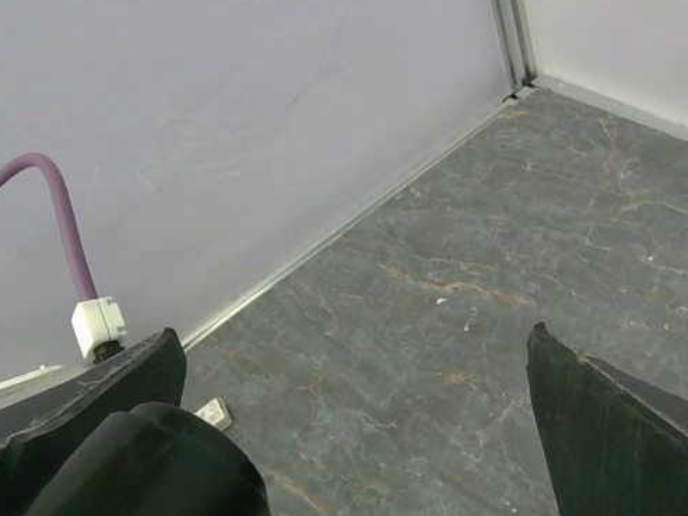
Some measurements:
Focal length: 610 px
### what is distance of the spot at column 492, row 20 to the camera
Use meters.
The camera is 0.818 meters from the spot at column 492, row 20.

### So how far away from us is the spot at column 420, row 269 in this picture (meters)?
Looks like 0.670 meters.

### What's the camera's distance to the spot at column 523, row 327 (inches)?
I'd estimate 22.3 inches.

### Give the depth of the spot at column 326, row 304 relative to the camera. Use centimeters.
Its depth is about 69.0 centimeters.

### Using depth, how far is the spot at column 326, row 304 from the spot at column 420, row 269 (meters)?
Estimated: 0.114 meters.

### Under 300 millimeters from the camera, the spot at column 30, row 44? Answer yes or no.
no

